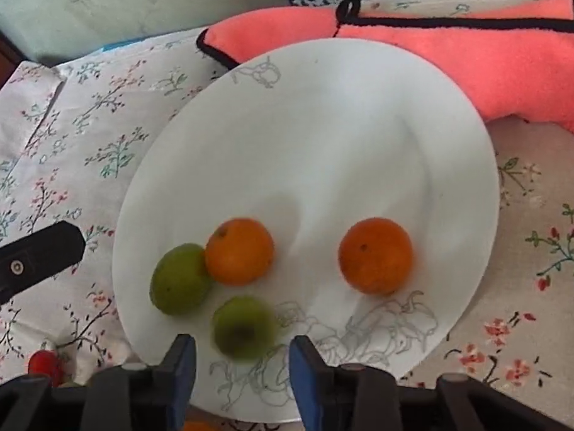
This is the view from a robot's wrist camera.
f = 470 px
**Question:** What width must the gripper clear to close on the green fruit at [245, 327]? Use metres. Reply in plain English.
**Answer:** The real-world width of the green fruit at [245, 327] is close to 0.028 meters.

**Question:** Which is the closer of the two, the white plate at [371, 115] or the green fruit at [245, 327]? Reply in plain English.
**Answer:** Comparing how far the white plate at [371, 115] and the green fruit at [245, 327] are from the camera, the nearer is the green fruit.

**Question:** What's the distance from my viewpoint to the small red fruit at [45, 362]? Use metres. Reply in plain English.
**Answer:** Measured from the camera, the small red fruit at [45, 362] is 0.249 meters away.

